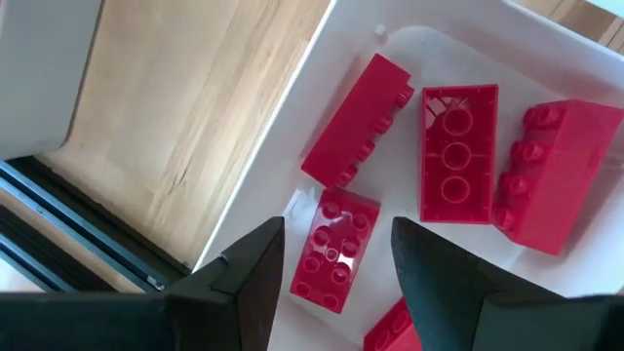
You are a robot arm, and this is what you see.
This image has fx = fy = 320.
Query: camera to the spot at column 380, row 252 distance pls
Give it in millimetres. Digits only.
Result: 186
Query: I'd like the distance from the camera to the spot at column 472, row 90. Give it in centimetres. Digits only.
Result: 14.0
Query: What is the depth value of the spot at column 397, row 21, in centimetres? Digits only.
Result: 17.0
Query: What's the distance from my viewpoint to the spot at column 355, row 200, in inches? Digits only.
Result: 6.6
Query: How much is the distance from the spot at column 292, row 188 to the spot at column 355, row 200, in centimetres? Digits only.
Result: 3.9
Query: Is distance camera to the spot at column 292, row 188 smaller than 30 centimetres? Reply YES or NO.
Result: YES
